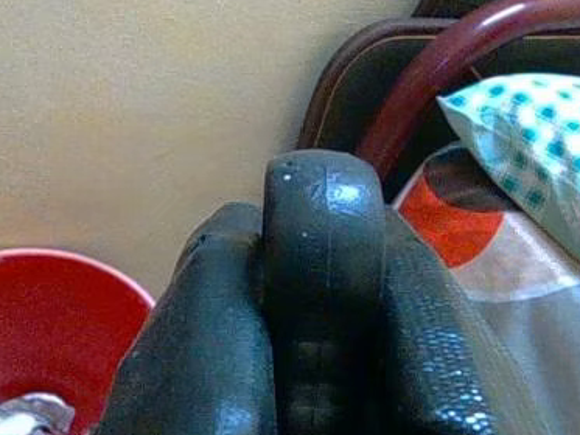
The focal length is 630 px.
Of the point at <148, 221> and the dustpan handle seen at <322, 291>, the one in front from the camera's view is the dustpan handle seen at <322, 291>.
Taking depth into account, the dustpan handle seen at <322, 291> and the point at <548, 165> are 22.2 in apart.
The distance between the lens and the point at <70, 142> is 25.3 in.
